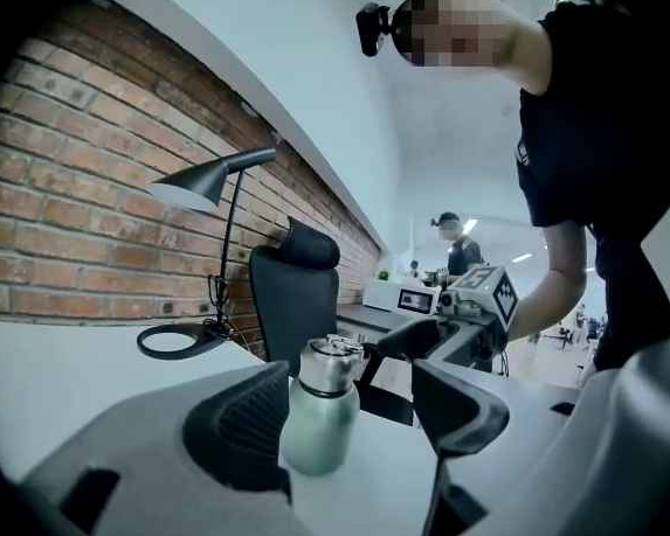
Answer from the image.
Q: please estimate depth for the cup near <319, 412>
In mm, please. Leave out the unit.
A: 126
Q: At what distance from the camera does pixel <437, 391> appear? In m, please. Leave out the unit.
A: 0.071
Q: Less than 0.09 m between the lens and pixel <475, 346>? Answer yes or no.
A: no
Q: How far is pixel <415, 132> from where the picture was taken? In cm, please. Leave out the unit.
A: 197.2
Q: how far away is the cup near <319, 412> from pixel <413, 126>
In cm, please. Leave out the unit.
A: 288.7
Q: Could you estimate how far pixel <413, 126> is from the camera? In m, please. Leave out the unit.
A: 1.883
